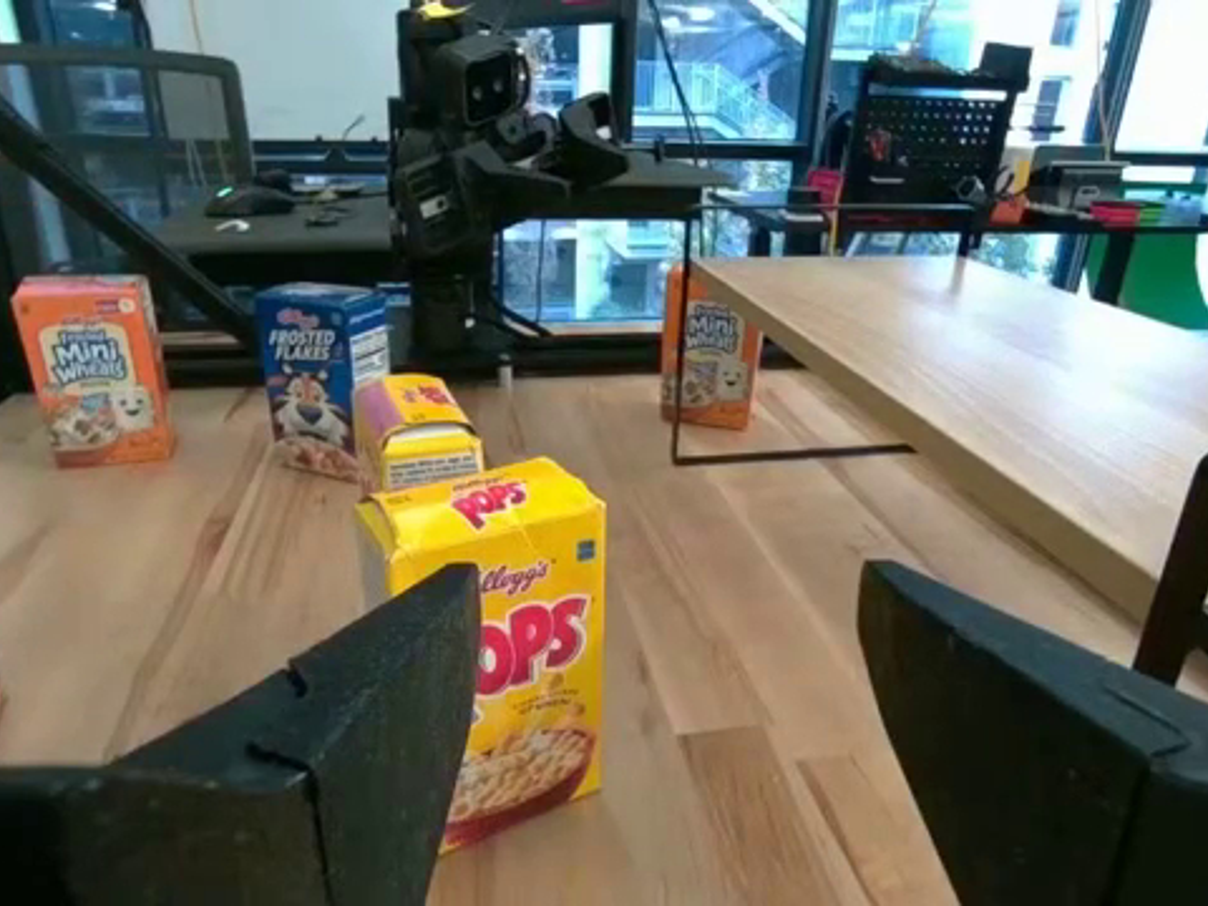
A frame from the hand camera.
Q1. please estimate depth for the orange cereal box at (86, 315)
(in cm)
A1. Roughly 52.1 centimetres from the viewpoint.

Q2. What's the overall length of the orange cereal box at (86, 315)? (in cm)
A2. I'd put the orange cereal box at (86, 315) at 12.6 centimetres.

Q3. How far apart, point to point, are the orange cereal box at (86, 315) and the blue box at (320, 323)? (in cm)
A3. About 15.5 centimetres.

